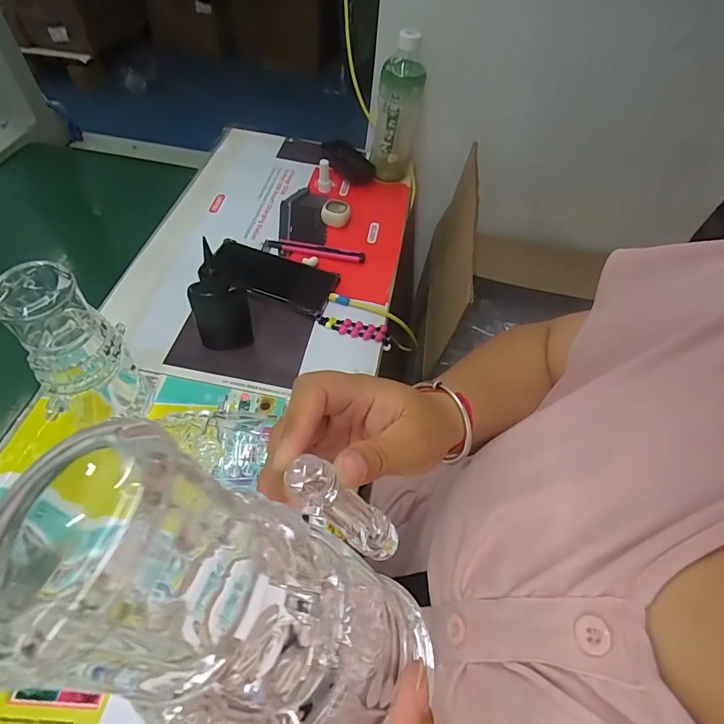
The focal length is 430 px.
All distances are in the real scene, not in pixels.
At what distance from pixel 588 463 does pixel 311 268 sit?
42.9 centimetres

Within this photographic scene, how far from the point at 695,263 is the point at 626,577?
7.10 inches

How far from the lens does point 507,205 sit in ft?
2.81

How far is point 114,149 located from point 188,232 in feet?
1.24

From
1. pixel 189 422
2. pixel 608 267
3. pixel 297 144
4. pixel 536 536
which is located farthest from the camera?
pixel 297 144

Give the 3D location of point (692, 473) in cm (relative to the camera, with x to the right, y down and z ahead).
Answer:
(14.5, 4.9, 19.5)

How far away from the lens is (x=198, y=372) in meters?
0.47

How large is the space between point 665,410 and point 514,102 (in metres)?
0.59

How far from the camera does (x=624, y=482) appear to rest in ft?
0.70

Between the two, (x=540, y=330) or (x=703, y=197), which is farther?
(x=703, y=197)

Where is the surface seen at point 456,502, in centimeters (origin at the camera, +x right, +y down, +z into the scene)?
(6.1, 9.0, 28.5)

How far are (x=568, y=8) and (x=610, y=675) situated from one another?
22.25 inches

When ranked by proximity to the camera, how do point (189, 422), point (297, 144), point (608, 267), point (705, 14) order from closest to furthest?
1. point (608, 267)
2. point (189, 422)
3. point (705, 14)
4. point (297, 144)

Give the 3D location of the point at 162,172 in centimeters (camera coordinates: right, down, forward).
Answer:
(-37.0, -35.0, 78.5)

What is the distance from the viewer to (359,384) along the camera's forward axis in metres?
0.23

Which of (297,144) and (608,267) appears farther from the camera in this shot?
(297,144)

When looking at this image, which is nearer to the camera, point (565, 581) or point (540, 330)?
point (565, 581)

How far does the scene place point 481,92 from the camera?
67.0cm

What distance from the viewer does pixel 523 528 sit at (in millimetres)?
237

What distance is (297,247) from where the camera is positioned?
59.3 centimetres

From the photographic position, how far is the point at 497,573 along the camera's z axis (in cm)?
23.8

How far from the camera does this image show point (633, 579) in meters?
0.20

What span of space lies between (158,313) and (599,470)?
55.2cm
